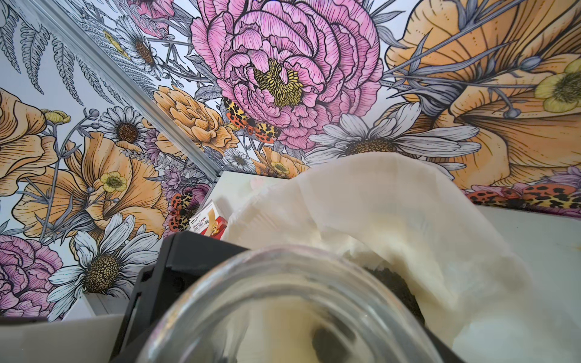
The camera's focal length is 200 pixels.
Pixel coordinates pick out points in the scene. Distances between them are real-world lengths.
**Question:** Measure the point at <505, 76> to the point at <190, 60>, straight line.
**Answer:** 508 millimetres

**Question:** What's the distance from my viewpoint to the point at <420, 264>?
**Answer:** 278 millimetres

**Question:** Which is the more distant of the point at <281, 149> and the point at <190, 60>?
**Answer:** The point at <281, 149>

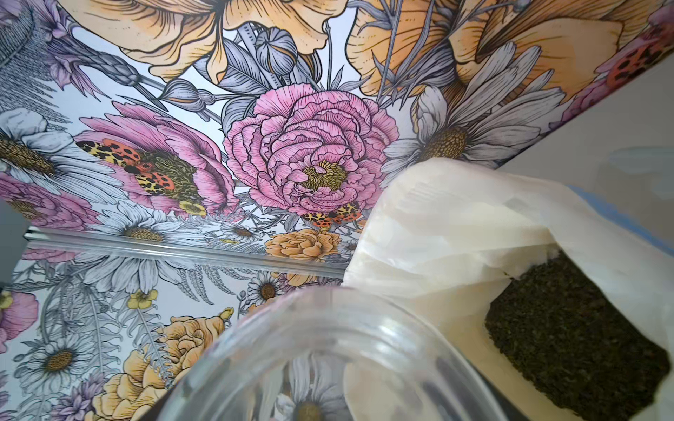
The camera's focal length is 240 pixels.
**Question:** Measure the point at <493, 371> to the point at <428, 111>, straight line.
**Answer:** 369 millimetres

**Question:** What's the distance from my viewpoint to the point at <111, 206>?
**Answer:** 552 millimetres

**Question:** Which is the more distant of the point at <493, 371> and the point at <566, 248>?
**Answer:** The point at <493, 371>

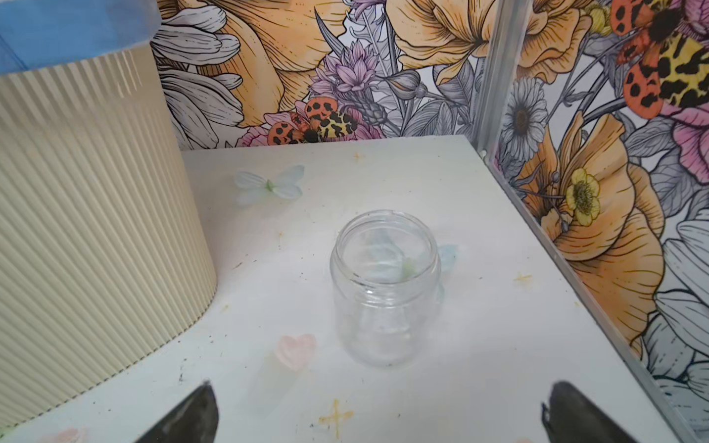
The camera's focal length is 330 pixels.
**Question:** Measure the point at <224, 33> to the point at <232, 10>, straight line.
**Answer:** 33 millimetres

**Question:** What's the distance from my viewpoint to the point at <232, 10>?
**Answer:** 462 millimetres

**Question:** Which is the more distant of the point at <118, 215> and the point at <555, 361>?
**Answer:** The point at <555, 361>

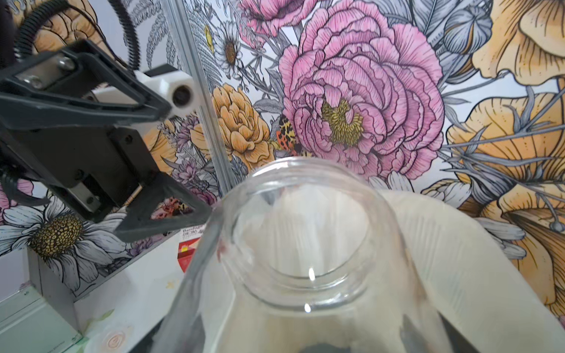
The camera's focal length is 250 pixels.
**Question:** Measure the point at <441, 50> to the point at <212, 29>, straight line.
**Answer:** 518 millimetres

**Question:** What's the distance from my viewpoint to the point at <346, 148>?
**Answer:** 499 millimetres

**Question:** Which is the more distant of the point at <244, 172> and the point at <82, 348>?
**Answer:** The point at <244, 172>

